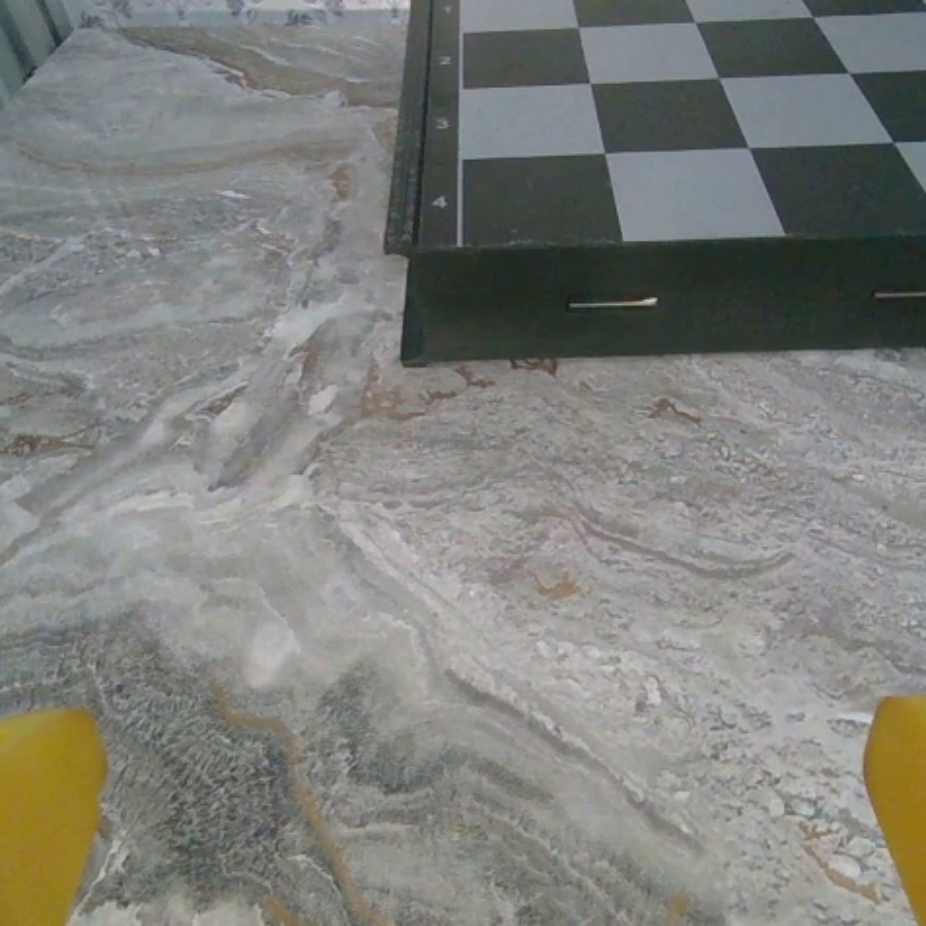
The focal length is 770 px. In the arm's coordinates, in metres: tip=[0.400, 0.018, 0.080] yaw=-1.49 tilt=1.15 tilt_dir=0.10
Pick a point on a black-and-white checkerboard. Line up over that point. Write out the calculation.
Black-and-white checkerboard: pixel (749, 127)
Going straight down, the gripper lands at: (486, 868)
Gap right in the image ≈ 0.078 m
Gap up in the image ≈ 0.181 m
Image right, in the arm's axes = (cos(yaw), sin(yaw)) = (cos(-1.49), sin(-1.49)) = (0.081, -0.997)
Image up, in the arm's axes = (-sin(yaw), cos(yaw)) = (0.997, 0.081)
Move = gap right · image right + gap up · image up = 0.078 · (0.081, -0.997) + 0.181 · (0.997, 0.081) = (0.187, -0.063) m
Goal = tip + move = (0.400, 0.018) + (0.187, -0.063) = (0.587, -0.045) m
Distance to move = √(0.187² + (-0.063)²) = 0.197 m
Lined up already (within 0.02 m)? 0.197 ≥ 0.02, so no
